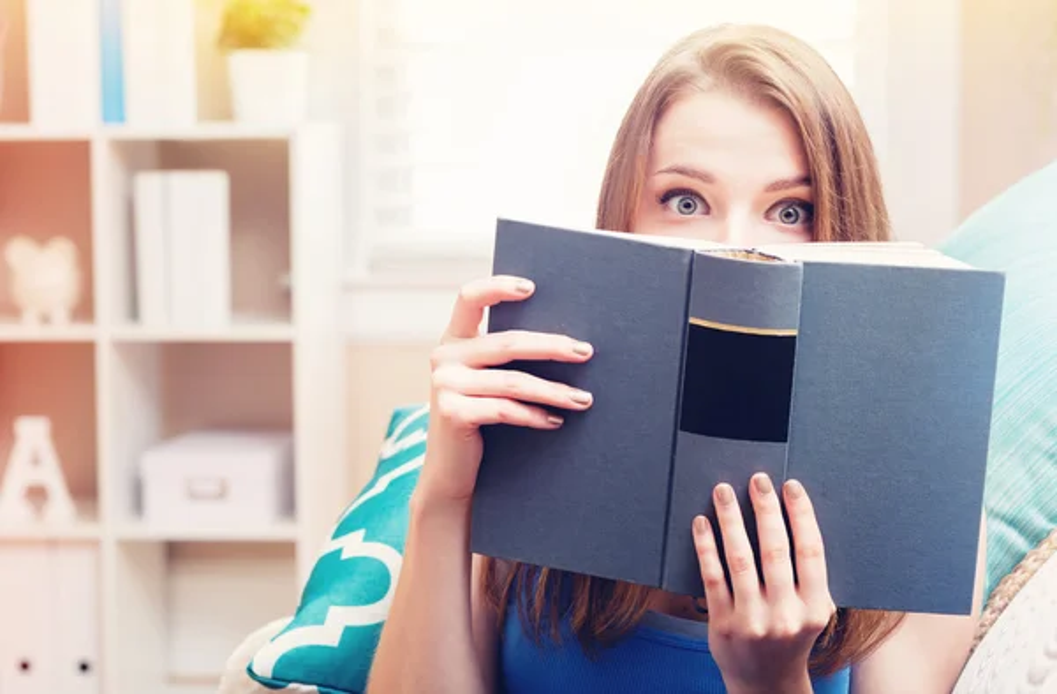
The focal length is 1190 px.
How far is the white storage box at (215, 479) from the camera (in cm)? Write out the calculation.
Edge pixels: (139, 479), (294, 479)
Real size ~ 29.1 cm
Apparent size = 294 - 139 = 155 px
Depth = focal length * real size / apparent size = 1190 * 29.1 / 155 = 223.4 cm
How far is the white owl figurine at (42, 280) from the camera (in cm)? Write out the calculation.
Edge pixels: (56, 236), (55, 326)
Real size ~ 17.3 cm
Apparent size = sqrt((56 - 55)**2 + (326 - 236)**2) = 90 px
Depth = focal length * real size / apparent size = 1190 * 17.3 / 90 = 228.7 cm
